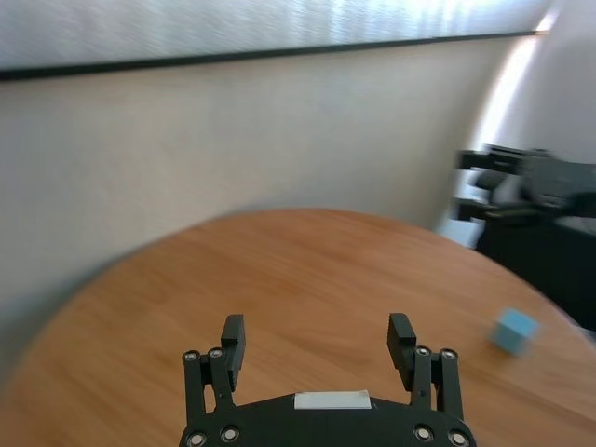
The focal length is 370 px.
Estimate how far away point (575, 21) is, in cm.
108.2
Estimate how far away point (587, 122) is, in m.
1.129
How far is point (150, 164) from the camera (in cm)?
49.0
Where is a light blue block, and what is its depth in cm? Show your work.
Position in the image: (516, 328)
Endpoints: (502, 348), (524, 314)
Span in the image = sqrt((524 - 502)^2 + (348 - 314)^2) = 40 px
True span ≈ 4.3 cm
Depth = focal length * true span / span in the image = 370 * 4.3 / 40 = 39.8 cm
